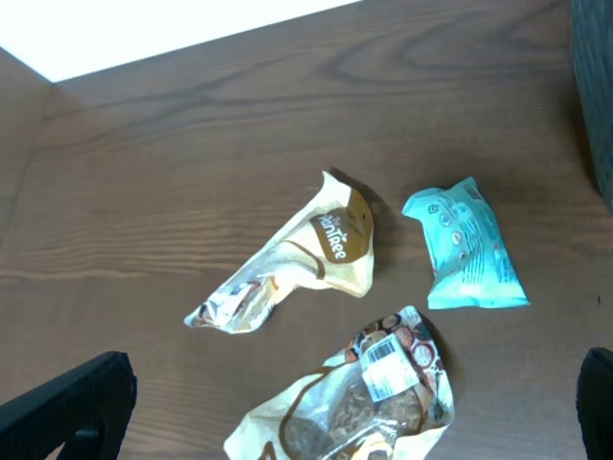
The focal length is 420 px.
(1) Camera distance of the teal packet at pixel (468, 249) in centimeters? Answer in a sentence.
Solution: The camera is 34.1 cm from the teal packet at pixel (468, 249).
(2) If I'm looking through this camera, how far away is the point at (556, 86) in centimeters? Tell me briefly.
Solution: Roughly 39.0 cm.
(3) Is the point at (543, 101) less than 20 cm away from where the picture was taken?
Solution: no
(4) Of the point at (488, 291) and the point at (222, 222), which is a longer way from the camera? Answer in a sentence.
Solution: The point at (222, 222) is the farther one.
